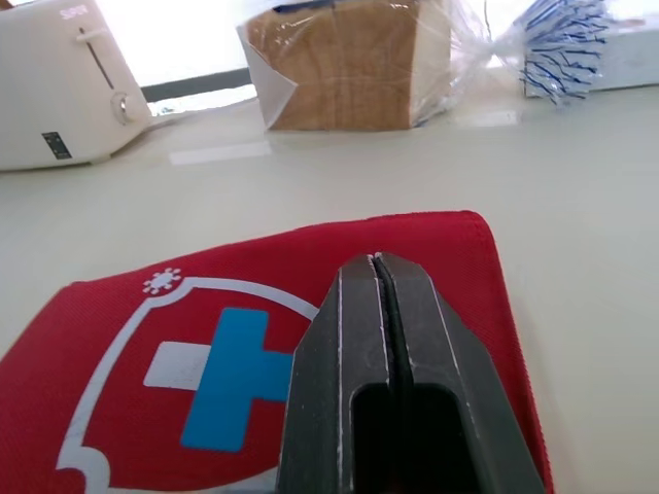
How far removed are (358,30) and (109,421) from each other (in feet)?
1.134

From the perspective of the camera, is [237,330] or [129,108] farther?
[129,108]

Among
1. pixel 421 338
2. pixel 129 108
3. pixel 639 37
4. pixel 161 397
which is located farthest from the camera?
pixel 129 108

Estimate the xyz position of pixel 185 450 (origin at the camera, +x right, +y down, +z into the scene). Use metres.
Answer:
(-0.034, 0.047, 0.093)

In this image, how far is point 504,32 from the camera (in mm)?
364

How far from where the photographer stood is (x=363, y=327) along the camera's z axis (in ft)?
0.210

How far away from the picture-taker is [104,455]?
0.099m

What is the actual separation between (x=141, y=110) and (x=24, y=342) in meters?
0.412

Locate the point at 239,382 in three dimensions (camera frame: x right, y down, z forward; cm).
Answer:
(-2.3, 3.4, 10.3)

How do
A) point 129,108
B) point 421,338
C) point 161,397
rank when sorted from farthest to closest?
1. point 129,108
2. point 161,397
3. point 421,338

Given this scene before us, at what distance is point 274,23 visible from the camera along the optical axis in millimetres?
370

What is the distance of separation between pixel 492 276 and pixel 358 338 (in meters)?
0.071

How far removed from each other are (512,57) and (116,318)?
1.289 ft

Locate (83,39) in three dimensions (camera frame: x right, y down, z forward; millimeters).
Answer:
(-256, -216, 410)

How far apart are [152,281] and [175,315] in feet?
0.083

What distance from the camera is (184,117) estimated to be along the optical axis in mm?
500

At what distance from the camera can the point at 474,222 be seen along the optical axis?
13.3 cm

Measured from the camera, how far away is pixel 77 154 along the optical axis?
427mm

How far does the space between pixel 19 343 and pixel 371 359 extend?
14.3cm

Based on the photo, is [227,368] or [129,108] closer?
[227,368]

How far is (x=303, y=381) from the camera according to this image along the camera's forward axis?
0.060 meters

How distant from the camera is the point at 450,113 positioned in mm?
365

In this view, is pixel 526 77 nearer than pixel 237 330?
No
